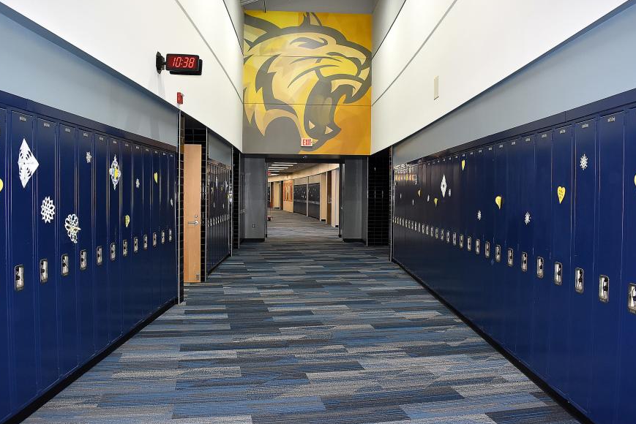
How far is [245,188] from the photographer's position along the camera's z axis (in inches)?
557

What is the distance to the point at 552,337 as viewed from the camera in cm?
348

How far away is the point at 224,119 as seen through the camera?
9165 mm

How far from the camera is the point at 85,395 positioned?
3.41 meters

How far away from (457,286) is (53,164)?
432 centimetres

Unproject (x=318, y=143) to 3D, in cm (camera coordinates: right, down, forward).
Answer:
(2, -169, 1232)

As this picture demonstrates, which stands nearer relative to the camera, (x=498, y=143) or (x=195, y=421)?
(x=195, y=421)

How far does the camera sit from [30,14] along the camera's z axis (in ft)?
8.90

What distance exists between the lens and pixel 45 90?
125 inches

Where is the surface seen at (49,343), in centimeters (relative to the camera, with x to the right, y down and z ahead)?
(-174, 85, 324)

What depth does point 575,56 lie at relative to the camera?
10.8 feet

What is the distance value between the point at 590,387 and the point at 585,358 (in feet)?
0.55

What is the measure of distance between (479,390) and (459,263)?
7.38ft

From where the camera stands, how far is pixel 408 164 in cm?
854

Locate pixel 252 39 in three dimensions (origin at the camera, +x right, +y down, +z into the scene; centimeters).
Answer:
(-159, -418, 1200)

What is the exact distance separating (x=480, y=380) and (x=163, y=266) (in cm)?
358

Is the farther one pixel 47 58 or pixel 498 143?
pixel 498 143

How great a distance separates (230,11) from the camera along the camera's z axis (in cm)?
968

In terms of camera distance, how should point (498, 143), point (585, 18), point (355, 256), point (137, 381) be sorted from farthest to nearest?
point (355, 256) > point (498, 143) > point (137, 381) > point (585, 18)

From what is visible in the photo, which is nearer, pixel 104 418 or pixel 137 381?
pixel 104 418

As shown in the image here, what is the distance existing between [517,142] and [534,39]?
0.81 m

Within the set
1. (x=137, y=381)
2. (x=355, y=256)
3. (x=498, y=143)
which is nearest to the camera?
(x=137, y=381)

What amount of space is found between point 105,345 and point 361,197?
1067 cm
